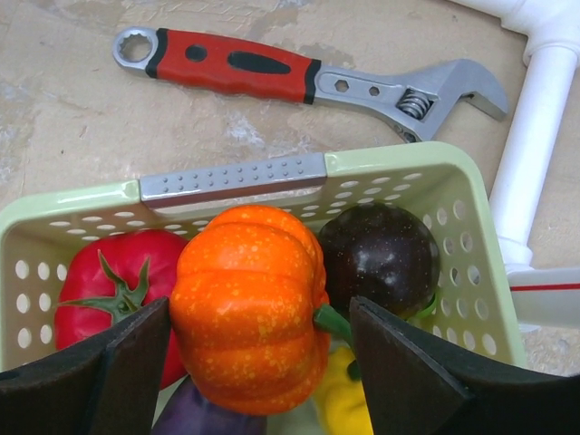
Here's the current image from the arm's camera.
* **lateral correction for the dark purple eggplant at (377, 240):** 0.055 m right.
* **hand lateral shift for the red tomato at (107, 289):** 0.070 m left.
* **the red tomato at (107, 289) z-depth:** 0.178 m.
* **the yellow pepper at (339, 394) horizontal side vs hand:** Right.
